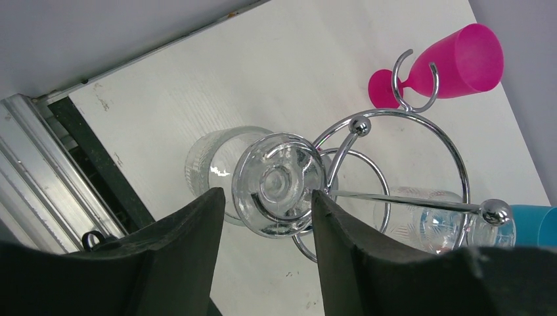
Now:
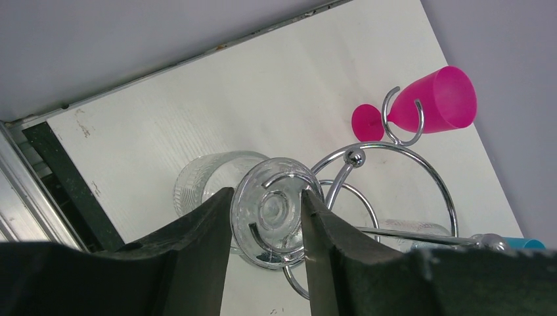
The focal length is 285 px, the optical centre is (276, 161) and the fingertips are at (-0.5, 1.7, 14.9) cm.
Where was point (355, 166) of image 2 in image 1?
[360, 135]
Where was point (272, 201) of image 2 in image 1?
[274, 175]
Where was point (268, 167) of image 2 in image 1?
[268, 143]
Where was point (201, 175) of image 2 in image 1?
[206, 152]
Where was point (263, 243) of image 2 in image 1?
[267, 212]
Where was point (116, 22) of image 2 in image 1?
out of view
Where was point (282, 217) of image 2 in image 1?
[285, 190]
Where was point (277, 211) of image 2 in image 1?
[280, 185]
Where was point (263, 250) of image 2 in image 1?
[268, 220]
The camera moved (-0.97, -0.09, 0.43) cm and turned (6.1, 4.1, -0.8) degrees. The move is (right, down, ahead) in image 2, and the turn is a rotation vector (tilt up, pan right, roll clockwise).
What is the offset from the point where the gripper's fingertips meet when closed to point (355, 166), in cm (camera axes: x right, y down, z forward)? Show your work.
Match in image 1: (360, 135)
Lens distortion: small
Without the rotation = (360, 135) rotated by (-6.1, -4.1, 0.8) degrees = (338, 167)
Parallax in x = 338 - 355 = -17 px
Pixels from centre = 338 - 276 = 62 px
Depth = (focal length · move right - pixels from centre · move ahead) / parallax = (285 · (-0.97) - 62 · 0.43) / (-17) = (-276.45 - 26.66) / (-17) = -303.11 / (-17) = 17.8 cm
Right of the camera = (x - centre x) · depth / focal length = (355 - 276) · 17.8 / 285 = 4.9 cm
Down from the camera = (y - centre y) · depth / focal length = (166 - 161) · 17.8 / 285 = 0.3 cm
From the fingertips = (right, down, depth) - fingertips = (4.9, 0.3, 17.8) - (-0.5, 1.7, 14.9) = (5.4, -1.4, 2.9) cm
Between the fingers? no
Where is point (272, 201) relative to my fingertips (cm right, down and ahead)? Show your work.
Match in image 1: (274, 175)
Lens distortion: small
Without the rotation = (274, 175) rotated by (-6.1, -4.1, 0.8) degrees = (253, 206)
Parallax in x = 253 - 272 = -19 px
Pixels from centre = 253 - 276 = -23 px
Depth = (focal length · move right - pixels from centre · move ahead) / parallax = (285 · (-0.97) - (-23) · 0.43) / (-19) = (-276.45 - (-9.89)) / (-19) = -266.56 / (-19) = 14.0 cm
Right of the camera = (x - centre x) · depth / focal length = (272 - 276) · 14.0 / 285 = -0.2 cm
Down from the camera = (y - centre y) · depth / focal length = (201 - 161) · 14.0 / 285 = 2.0 cm
From the fingertips = (right, down, depth) - fingertips = (-0.2, 2.0, 14.0) - (-0.5, 1.7, 14.9) = (0.3, 0.3, -0.9) cm
Between the fingers? yes
